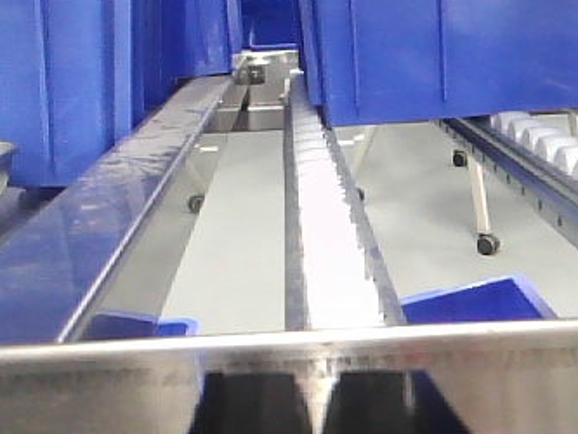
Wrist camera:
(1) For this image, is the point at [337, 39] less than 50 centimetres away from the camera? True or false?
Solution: false
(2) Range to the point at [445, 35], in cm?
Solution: around 65.1 centimetres
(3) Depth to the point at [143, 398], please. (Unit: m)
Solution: around 0.183 metres
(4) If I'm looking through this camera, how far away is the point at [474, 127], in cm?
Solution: around 71.0 centimetres
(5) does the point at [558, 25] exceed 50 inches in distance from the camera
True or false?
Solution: false
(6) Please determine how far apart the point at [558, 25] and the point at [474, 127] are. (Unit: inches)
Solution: around 4.2 inches
